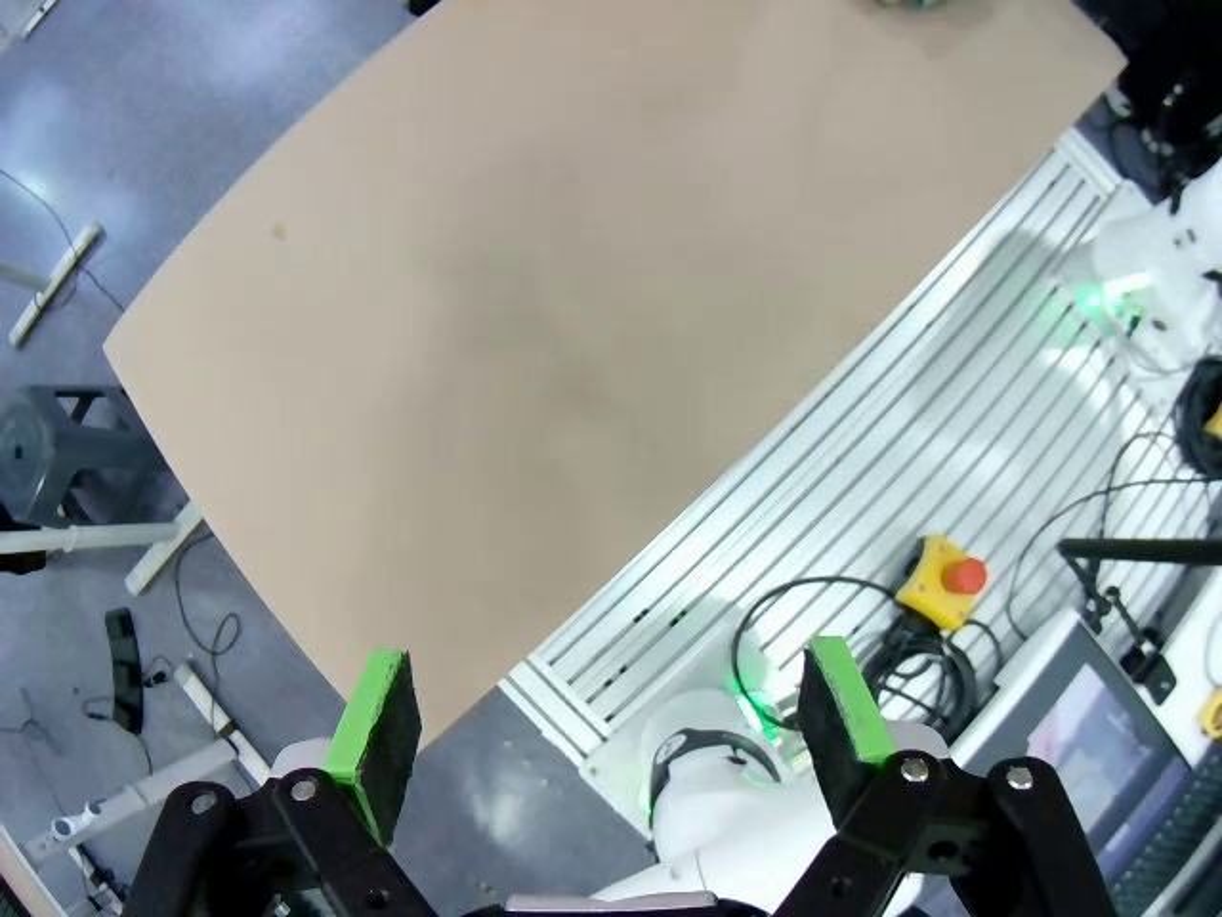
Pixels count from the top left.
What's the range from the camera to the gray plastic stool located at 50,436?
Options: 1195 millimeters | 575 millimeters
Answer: 1195 millimeters
